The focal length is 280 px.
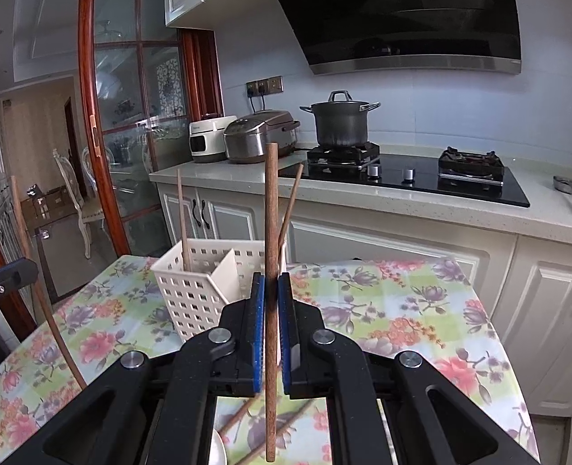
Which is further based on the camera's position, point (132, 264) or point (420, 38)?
point (420, 38)

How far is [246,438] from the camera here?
0.794 ft

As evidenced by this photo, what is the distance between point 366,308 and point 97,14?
1.798m

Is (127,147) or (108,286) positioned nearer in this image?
(108,286)

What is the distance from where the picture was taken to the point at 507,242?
0.493 m

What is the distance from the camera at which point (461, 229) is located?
0.556m

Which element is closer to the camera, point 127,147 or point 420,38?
point 420,38

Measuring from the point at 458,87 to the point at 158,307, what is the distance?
1224 millimetres

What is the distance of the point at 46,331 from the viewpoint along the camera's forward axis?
0.370 meters

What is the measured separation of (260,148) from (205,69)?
2.859 ft

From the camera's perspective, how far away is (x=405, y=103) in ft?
3.314

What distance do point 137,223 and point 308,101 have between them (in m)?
1.179

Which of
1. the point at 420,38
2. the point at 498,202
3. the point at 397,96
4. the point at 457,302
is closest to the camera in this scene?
the point at 457,302

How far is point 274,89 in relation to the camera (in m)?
1.353

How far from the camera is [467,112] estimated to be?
2.826 feet

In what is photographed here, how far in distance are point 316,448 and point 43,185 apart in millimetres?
6219

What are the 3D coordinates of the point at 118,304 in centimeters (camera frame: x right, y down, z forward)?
(-32.9, 14.9, 47.0)

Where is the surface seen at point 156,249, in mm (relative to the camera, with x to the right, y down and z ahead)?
(-816, 114, 1625)

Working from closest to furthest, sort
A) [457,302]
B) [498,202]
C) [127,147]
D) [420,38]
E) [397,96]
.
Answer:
[457,302] < [498,202] < [420,38] < [397,96] < [127,147]

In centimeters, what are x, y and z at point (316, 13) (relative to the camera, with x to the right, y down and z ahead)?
(13.5, -84.0, 82.9)

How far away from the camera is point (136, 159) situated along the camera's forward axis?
4.547 feet

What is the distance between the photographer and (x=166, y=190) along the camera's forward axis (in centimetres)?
128.6

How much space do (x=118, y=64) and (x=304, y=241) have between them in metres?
1.374
